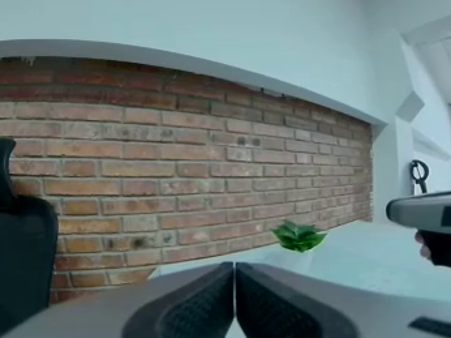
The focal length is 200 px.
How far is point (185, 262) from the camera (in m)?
0.629
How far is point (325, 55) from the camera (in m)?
0.867
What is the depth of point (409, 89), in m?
1.059
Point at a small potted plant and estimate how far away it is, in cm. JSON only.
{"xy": [299, 240], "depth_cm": 53.3}
